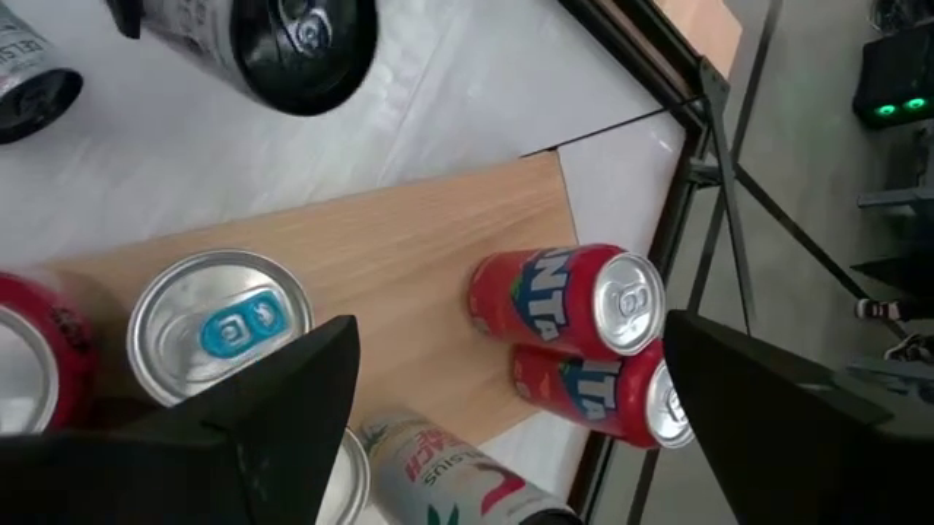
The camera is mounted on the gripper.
Turning the picture a quarter turn clockwise, is the red can at (569, 299) then above or below the silver-topped can at (222, 311)?
(1) above
(2) below
2
Project the centers of the red can at (569, 299) and the silver-topped can at (222, 311) onto the image's horizontal axis. Which end of the resulting interval, right or left, comes from the red can at (569, 299)?
(1) left
(2) right
2
If the photo were flipped upside down, which of the black-topped can at (286, 48) or the red can at (569, 299) would end up nearer the top edge?
(1) the black-topped can
(2) the red can
2
To shove the black-topped can at (286, 48) toward the middle of the image, which side of it do you press on, right or left?
(1) right
(2) left
2
